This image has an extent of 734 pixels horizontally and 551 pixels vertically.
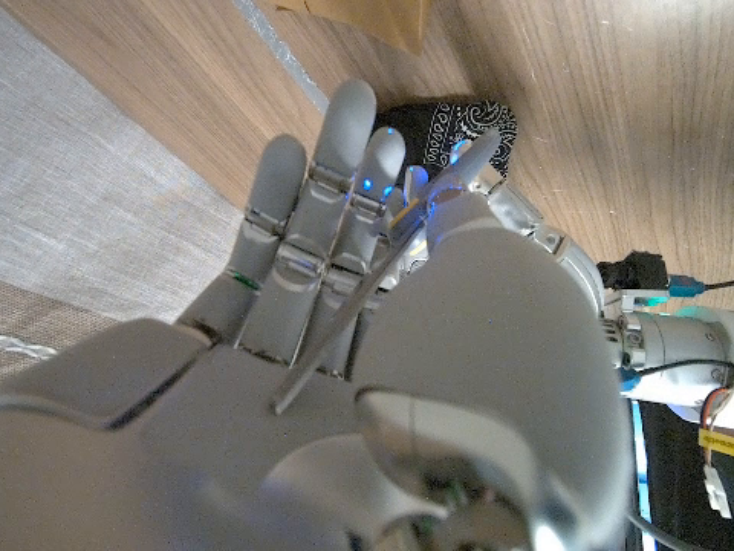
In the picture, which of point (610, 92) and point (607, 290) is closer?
point (607, 290)

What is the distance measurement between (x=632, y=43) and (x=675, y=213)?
7.57 inches

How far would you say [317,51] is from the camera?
324 millimetres

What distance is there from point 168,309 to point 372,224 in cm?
44.0

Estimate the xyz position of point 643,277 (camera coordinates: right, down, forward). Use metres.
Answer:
(0.191, 0.002, 0.234)

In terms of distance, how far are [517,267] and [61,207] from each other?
0.51 metres

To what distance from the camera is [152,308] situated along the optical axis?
17.44 inches

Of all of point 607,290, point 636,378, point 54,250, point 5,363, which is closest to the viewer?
point 636,378

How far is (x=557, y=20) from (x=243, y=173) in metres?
0.40

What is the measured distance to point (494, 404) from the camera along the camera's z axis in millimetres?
50

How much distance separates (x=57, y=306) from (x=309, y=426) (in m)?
0.47

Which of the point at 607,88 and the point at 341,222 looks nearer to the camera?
the point at 341,222

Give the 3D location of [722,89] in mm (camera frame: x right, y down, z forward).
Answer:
(272, -131, 264)

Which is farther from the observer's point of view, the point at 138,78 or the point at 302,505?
the point at 138,78

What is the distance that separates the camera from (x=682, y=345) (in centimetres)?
21.8

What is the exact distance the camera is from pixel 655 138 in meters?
0.31

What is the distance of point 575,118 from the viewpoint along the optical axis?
1.017 feet

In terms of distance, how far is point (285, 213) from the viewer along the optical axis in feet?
0.35

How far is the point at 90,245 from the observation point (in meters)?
0.42

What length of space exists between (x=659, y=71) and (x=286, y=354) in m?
0.34

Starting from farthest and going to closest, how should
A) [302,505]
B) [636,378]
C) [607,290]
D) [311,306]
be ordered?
[607,290], [636,378], [311,306], [302,505]

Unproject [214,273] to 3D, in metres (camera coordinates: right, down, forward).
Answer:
(-0.234, -0.002, 0.523)

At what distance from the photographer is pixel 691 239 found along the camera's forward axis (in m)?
0.38
